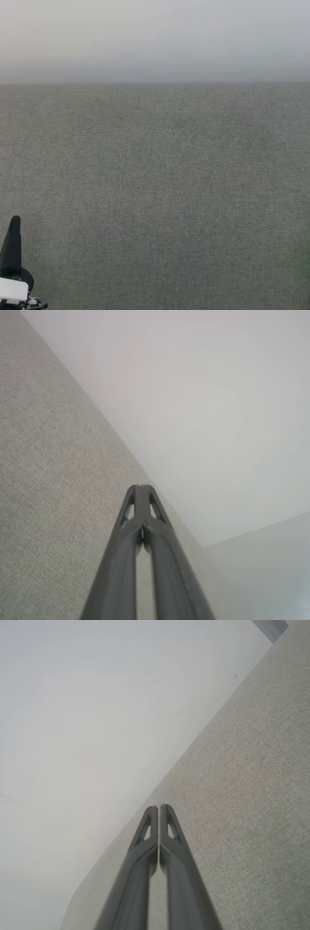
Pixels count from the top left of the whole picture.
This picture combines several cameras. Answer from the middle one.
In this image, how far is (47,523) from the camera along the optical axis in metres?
0.191

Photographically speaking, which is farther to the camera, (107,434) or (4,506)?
(107,434)

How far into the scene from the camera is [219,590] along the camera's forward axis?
20.72 inches

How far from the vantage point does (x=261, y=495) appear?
75.4 cm

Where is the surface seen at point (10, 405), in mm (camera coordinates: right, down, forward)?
(-156, -65, 217)

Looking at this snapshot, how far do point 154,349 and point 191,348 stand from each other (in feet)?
0.291

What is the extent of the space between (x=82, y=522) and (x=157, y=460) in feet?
1.541

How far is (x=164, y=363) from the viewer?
1.722 feet

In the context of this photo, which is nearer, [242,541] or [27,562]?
[27,562]

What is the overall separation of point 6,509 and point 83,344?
0.476 metres

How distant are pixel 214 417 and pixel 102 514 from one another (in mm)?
451

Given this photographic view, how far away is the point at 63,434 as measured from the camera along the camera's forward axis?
270mm

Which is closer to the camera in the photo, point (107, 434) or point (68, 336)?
point (107, 434)

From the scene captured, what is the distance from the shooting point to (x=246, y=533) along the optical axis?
2.840 ft

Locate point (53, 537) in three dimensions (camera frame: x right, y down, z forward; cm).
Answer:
(-9.3, 6.6, 19.0)

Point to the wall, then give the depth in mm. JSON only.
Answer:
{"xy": [233, 418], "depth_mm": 597}

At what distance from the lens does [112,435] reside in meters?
0.414

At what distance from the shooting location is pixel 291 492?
737 mm
